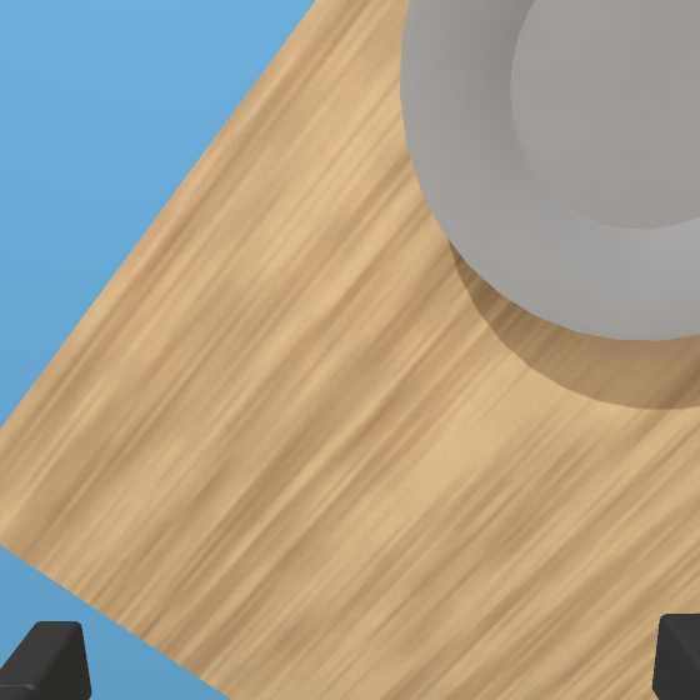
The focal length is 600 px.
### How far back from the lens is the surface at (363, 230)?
205 mm

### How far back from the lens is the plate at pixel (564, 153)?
196 mm

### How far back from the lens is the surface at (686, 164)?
197 mm

